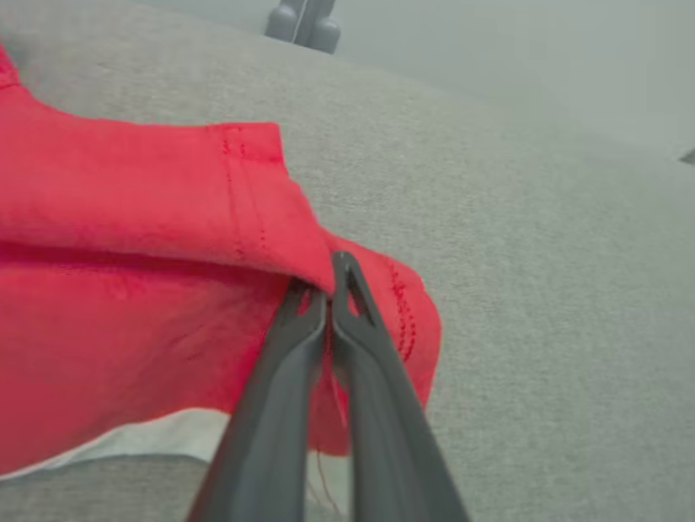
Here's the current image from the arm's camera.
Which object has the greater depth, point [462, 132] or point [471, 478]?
point [462, 132]
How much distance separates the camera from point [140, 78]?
208 millimetres
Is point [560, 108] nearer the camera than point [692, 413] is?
no
